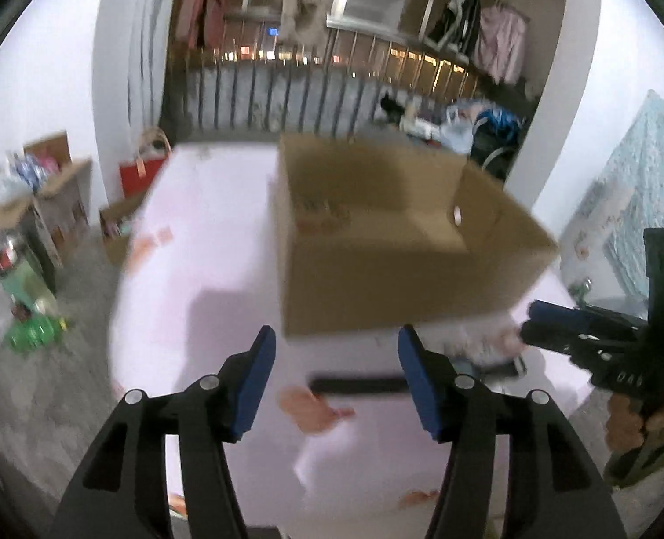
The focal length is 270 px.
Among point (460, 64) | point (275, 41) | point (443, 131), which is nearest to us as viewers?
point (443, 131)

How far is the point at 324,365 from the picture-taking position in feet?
0.722

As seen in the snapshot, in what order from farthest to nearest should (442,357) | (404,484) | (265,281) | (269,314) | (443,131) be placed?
(443,131), (265,281), (269,314), (404,484), (442,357)

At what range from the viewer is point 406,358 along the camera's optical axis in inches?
3.99

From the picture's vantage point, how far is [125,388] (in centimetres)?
16.8

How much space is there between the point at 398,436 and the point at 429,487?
0.056 m

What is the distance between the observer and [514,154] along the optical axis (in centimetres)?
142.8

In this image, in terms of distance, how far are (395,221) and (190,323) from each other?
12.38 inches

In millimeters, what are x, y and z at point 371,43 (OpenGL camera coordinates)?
(311, 1827, -1607)

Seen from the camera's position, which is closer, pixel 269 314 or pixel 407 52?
pixel 269 314

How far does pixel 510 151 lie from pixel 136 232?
1998 millimetres

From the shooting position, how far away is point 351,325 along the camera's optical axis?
0.232m

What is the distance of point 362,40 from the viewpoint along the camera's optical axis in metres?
1.586

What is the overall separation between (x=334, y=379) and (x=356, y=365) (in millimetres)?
26

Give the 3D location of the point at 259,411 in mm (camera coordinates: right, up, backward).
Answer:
(-56, -108, -181)

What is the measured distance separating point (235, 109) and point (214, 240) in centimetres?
220.2

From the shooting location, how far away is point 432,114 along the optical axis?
3.998ft

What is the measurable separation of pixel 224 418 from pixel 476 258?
0.200 metres

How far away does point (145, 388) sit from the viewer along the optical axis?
0.552 ft

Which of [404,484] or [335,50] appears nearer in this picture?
[404,484]

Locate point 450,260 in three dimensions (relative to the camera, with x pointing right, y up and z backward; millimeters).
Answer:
(88, 7, -187)

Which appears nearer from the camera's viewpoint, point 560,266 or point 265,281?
point 265,281

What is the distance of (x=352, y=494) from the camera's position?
0.145m
